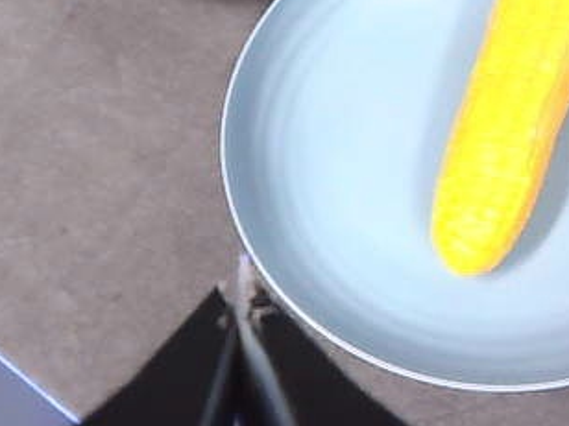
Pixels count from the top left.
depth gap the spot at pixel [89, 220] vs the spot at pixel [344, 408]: 0.269 m
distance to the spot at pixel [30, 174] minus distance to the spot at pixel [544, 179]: 0.062 m
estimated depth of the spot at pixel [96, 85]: 0.387 m
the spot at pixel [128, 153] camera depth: 0.370 m
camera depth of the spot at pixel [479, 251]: 0.290 m
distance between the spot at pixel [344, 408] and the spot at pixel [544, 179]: 0.243 m
